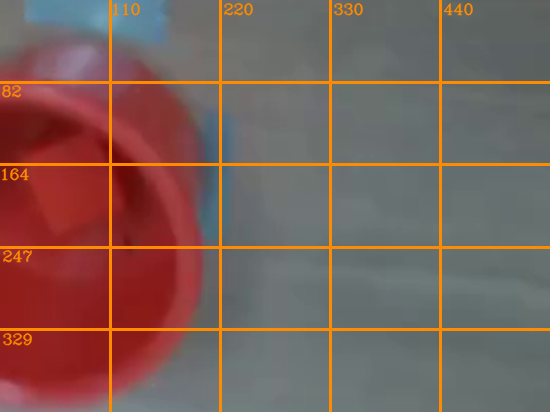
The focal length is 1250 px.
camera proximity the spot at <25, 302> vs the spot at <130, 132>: the spot at <130, 132>
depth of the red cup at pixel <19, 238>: 39.9 centimeters
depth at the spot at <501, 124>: 38.3 centimeters
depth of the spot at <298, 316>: 41.2 centimeters
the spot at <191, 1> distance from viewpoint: 37.7 centimeters
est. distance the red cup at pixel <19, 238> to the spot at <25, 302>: 2.5 centimeters
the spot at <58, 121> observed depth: 38.5 centimeters
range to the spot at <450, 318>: 40.8 centimeters
